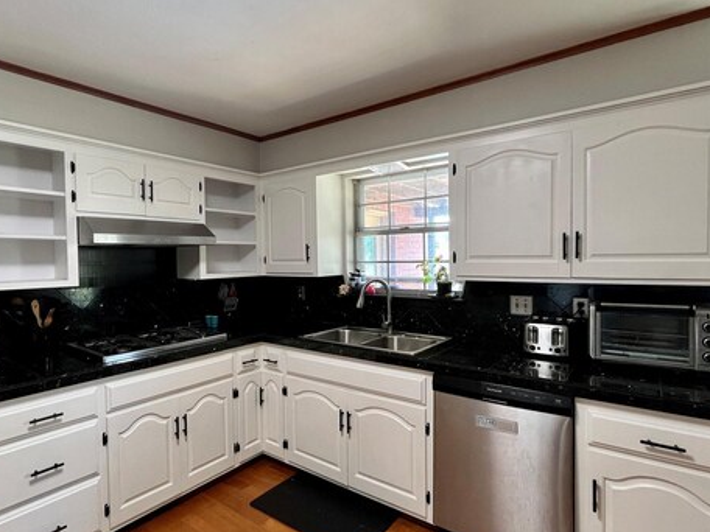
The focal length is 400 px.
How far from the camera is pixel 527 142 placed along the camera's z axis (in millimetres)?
2060

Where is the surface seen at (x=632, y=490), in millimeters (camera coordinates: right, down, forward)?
(1050, 859, 1584)

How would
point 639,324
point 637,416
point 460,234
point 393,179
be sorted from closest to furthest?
point 637,416, point 639,324, point 460,234, point 393,179

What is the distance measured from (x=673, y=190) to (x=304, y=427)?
2.25 metres

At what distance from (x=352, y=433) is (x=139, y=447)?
1.16m

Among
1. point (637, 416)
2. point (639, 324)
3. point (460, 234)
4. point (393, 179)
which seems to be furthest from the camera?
point (393, 179)

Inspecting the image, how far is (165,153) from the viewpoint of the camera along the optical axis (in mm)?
2655

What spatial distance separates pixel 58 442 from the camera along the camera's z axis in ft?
5.63

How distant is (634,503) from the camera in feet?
5.19

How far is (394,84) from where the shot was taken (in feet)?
7.83

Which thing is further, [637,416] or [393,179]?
[393,179]

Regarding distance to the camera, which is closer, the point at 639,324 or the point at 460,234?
the point at 639,324

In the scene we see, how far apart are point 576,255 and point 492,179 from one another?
1.83ft

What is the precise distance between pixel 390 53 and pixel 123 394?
2.19m

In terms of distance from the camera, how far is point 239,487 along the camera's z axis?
244 cm

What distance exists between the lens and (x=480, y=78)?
90.0 inches

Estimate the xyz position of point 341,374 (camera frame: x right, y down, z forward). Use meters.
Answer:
(-0.09, 0.64, 2.32)

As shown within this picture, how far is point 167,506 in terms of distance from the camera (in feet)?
7.26

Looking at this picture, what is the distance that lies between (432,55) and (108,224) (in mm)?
1985

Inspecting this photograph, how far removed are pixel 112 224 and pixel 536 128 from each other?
7.68 feet

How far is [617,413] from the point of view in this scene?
5.29ft

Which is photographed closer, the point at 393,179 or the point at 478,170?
the point at 478,170

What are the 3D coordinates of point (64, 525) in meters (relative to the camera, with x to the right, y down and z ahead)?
(-1.34, 1.20, 1.73)
